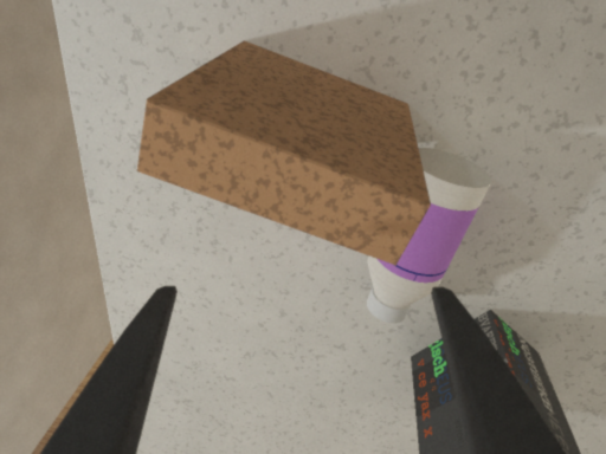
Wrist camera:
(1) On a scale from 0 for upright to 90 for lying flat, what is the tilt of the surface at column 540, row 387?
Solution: 0°.
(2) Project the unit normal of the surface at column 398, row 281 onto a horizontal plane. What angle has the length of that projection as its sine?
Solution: 16°.
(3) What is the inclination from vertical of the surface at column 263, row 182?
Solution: 90°.
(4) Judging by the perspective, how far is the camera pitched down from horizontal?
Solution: 58°.
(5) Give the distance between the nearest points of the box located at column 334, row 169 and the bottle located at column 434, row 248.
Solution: 9 mm.
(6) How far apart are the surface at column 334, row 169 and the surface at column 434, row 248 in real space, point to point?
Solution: 131 mm.
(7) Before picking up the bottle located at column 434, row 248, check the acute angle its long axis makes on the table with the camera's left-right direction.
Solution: 77°.
